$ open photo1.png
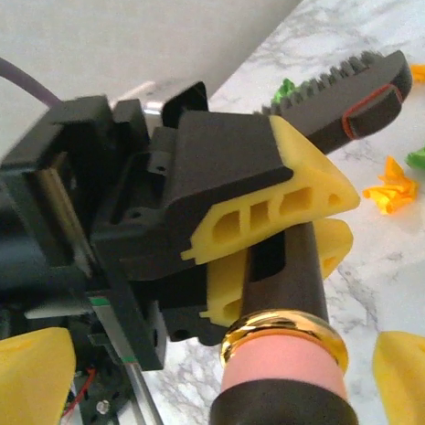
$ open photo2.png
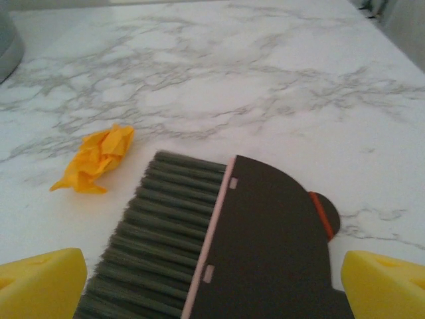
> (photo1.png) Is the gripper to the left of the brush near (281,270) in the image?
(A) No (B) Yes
B
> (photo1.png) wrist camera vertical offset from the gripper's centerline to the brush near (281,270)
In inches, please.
Up 0.6 in.
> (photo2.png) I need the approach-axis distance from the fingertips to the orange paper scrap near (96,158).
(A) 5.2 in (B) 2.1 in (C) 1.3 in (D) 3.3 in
D
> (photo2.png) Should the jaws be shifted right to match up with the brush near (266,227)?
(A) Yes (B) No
A
